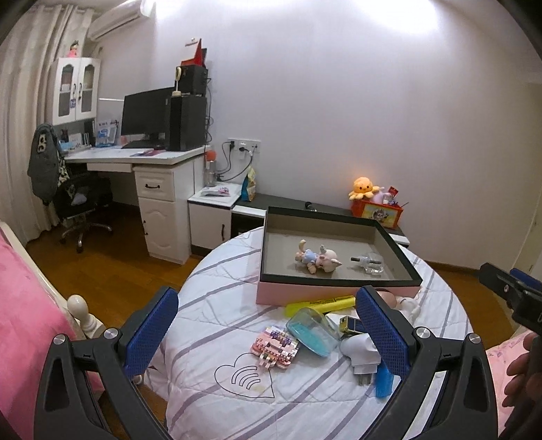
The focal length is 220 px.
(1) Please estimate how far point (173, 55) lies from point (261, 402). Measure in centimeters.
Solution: About 200.6 centimeters, straight-line.
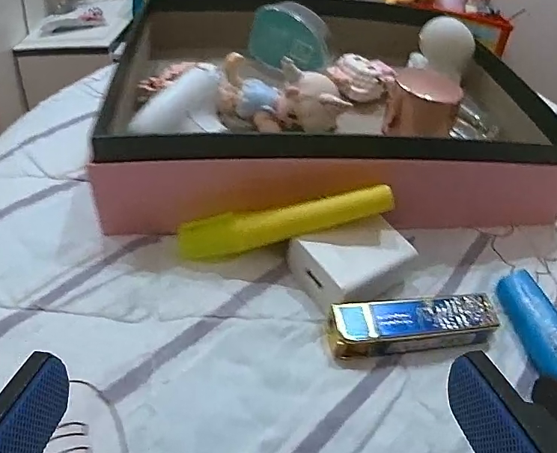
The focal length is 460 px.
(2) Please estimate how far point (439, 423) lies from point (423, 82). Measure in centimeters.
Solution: About 19.7 centimeters, straight-line.
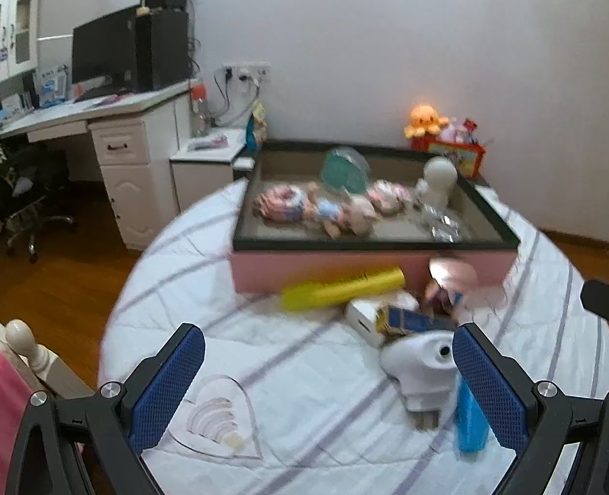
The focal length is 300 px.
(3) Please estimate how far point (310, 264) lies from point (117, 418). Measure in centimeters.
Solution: About 19.9 centimeters, straight-line.
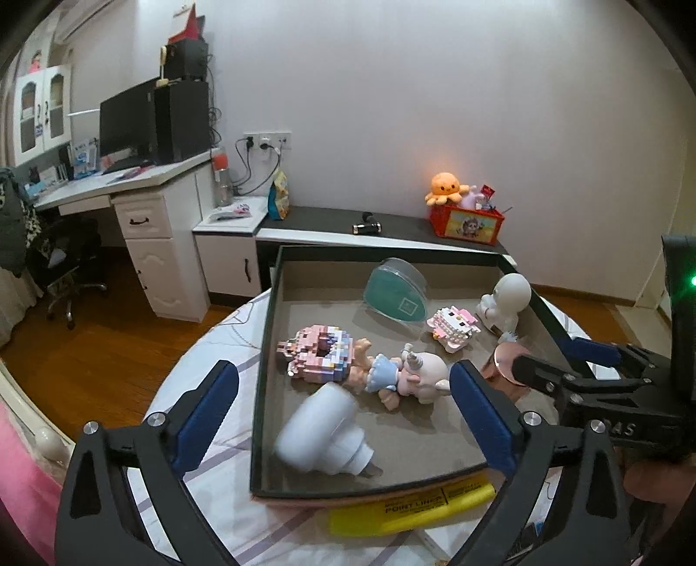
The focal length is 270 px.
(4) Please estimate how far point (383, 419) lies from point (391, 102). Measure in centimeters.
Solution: About 126.2 centimeters, straight-line.
